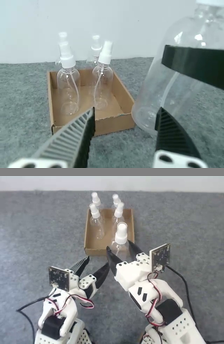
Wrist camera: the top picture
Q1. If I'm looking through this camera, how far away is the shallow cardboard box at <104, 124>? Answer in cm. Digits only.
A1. 30.1

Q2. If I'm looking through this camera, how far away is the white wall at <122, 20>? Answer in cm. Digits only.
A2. 54.7

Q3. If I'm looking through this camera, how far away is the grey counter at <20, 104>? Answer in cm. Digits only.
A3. 36.9

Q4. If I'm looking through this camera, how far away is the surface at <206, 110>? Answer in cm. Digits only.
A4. 40.8

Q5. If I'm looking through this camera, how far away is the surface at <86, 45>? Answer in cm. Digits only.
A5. 57.1

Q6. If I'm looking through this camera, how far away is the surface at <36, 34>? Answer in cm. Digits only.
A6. 49.4

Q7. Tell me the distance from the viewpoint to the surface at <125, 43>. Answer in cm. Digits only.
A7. 60.5

